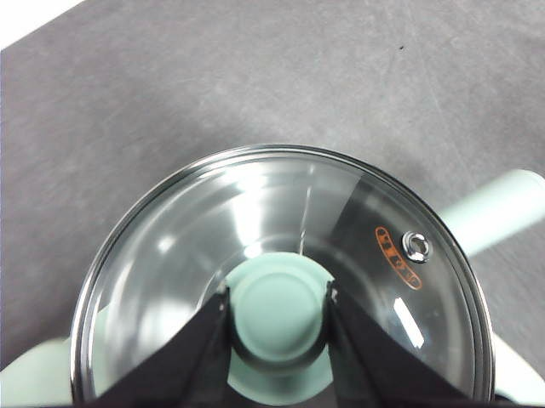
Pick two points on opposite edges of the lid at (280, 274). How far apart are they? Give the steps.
Actual size ~ 15.2 cm
Edges: (88, 274), (473, 274)
Size in the image = 473 - 88 = 385 px
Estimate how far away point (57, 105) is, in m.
0.378
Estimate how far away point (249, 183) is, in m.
0.176
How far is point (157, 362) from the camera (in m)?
0.079
